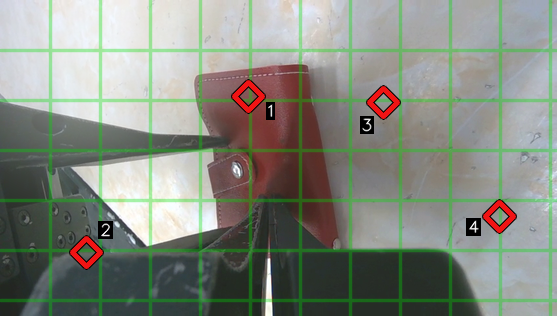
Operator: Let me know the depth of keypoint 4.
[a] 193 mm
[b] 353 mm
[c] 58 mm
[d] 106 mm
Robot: [d] 106 mm
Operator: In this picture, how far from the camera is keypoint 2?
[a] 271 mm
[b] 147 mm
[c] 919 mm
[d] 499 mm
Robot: [b] 147 mm
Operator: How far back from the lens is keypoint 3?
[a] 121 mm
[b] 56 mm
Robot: [a] 121 mm
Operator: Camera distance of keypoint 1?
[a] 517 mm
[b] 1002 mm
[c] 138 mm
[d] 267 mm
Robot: [c] 138 mm
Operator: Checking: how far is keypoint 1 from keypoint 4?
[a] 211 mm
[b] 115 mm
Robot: [b] 115 mm
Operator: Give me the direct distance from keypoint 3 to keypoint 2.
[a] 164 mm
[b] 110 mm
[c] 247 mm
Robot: [a] 164 mm
